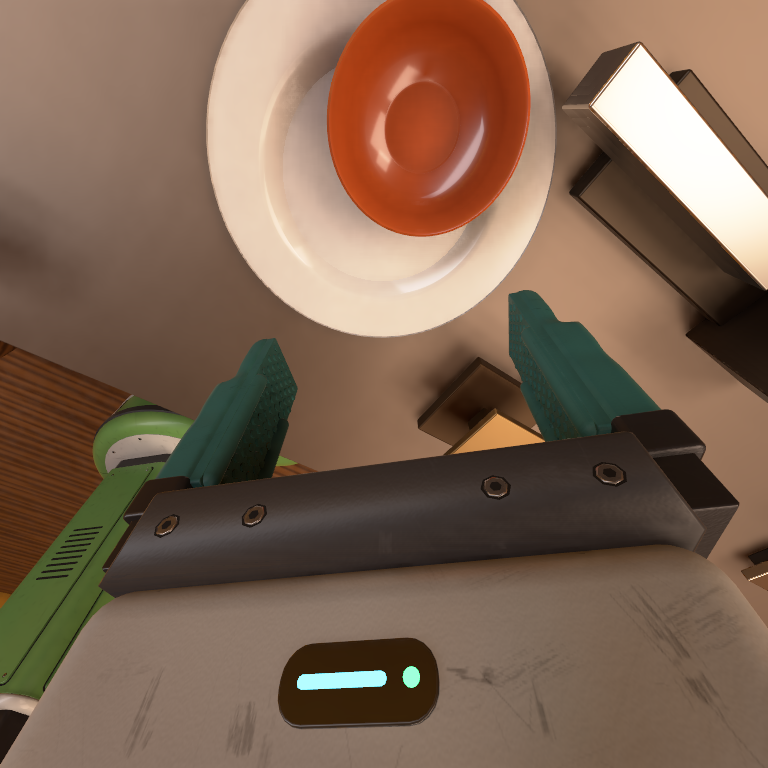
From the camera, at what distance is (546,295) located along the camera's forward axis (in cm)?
30.7

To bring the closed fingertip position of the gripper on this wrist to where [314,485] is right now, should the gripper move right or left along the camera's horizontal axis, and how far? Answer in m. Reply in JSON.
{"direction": "left", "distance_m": 0.017}

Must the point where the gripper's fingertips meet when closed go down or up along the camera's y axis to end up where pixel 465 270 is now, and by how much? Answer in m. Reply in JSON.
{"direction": "up", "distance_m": 0.072}

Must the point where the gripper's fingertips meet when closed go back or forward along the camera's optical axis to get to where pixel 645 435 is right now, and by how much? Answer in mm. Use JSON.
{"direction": "back", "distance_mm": 81}

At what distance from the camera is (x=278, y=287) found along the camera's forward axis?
0.947 ft

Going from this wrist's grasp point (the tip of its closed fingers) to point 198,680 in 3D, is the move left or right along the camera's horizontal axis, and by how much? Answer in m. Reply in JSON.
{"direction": "left", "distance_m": 0.028}

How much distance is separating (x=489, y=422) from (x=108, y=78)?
0.350 metres

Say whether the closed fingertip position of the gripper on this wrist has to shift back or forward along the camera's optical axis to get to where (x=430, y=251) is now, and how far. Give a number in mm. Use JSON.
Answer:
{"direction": "forward", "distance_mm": 129}

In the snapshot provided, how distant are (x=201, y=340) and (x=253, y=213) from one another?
0.140 m

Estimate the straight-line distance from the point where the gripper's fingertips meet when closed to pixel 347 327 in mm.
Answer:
163

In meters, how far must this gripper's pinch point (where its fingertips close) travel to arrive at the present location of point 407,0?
0.164

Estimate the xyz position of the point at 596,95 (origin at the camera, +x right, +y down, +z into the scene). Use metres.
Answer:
(0.107, -0.145, 0.180)

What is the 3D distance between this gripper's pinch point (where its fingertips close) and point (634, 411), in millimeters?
93

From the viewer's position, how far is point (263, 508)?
0.066m

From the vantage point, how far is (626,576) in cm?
4.5

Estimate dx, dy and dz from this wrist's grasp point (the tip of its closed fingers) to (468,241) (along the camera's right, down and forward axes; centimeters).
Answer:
(6.0, -9.2, 11.9)

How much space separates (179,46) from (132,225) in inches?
4.90

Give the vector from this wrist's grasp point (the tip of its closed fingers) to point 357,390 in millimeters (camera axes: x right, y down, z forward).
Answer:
(-31, 23, 219)

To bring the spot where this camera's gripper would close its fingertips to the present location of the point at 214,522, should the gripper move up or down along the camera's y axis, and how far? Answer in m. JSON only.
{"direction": "down", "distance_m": 0.042}

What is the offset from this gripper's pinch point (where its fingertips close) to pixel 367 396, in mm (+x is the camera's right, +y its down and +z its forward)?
(-21, 30, 224)
